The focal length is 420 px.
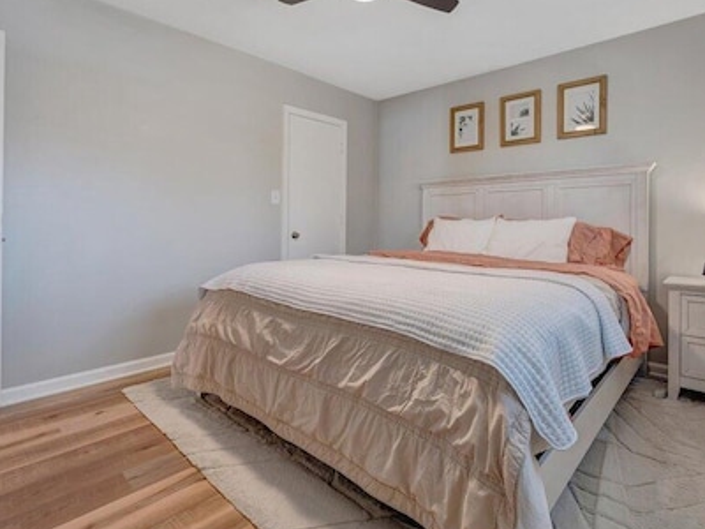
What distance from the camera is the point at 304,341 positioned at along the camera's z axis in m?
1.75

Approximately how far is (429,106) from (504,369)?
333 centimetres

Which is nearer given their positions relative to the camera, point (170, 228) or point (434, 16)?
point (434, 16)

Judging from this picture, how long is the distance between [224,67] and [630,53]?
2.94m

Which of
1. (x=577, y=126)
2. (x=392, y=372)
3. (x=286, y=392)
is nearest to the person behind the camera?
(x=392, y=372)

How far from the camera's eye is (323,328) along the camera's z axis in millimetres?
1686

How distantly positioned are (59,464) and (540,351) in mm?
1969

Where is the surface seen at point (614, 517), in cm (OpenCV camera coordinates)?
(89, 84, 135)

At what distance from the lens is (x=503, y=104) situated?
323 centimetres

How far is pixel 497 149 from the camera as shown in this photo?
10.9 feet

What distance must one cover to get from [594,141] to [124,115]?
3200mm

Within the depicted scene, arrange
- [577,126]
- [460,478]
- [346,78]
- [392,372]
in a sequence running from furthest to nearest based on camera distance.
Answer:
[346,78] → [577,126] → [392,372] → [460,478]

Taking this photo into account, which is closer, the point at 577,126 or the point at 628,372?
the point at 628,372

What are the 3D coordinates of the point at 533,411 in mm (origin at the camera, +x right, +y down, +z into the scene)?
(483, 381, 1065)

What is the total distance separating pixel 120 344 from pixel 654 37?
404 cm

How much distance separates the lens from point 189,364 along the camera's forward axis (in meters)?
2.43

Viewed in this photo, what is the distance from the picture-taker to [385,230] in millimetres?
4407

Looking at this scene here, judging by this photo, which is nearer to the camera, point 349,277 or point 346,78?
point 349,277

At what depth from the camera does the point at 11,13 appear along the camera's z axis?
2.45 meters

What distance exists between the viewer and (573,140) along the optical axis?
282 centimetres

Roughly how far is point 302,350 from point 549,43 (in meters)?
2.68

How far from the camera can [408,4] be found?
92.9 inches

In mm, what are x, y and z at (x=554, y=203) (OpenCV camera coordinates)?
(1543, -463, 2895)
